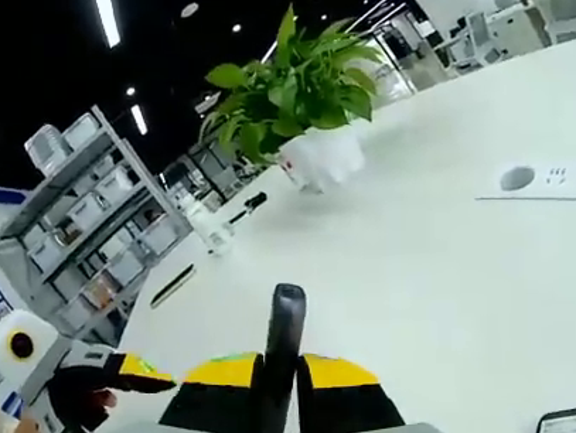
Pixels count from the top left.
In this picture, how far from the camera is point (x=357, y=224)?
39.4 cm

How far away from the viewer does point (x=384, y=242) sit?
30.9 cm

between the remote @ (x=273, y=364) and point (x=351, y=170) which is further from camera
Point (x=351, y=170)

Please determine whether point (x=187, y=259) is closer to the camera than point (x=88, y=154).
Yes

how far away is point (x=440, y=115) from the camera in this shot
54.6 cm

